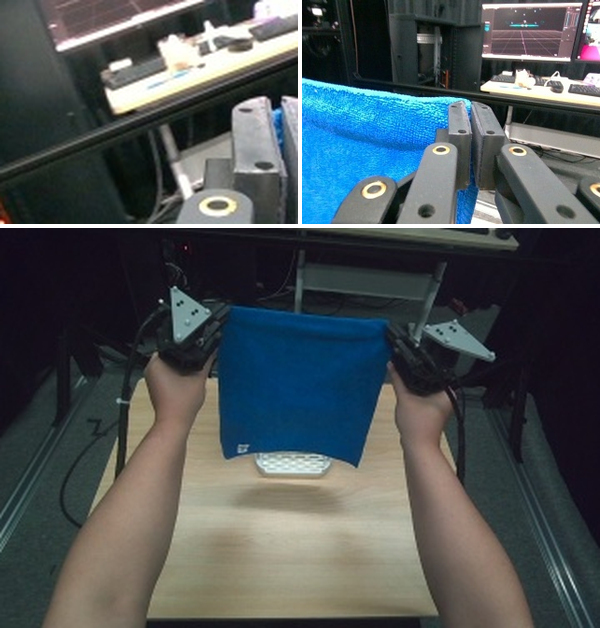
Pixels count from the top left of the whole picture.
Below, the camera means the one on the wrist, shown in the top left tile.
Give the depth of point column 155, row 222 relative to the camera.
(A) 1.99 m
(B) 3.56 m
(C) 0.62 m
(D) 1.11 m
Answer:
(A)
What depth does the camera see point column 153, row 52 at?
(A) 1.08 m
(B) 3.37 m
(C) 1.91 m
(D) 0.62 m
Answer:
(C)
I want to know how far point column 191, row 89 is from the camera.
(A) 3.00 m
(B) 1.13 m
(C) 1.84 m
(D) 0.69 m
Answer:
(B)
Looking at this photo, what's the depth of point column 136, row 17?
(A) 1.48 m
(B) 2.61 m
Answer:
(A)
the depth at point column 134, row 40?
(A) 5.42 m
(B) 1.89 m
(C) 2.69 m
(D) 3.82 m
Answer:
(B)
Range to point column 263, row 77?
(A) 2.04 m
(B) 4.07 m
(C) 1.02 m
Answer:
(C)
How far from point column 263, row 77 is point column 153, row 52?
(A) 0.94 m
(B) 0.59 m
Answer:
(A)
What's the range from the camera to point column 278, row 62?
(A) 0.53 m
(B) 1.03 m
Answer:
(B)
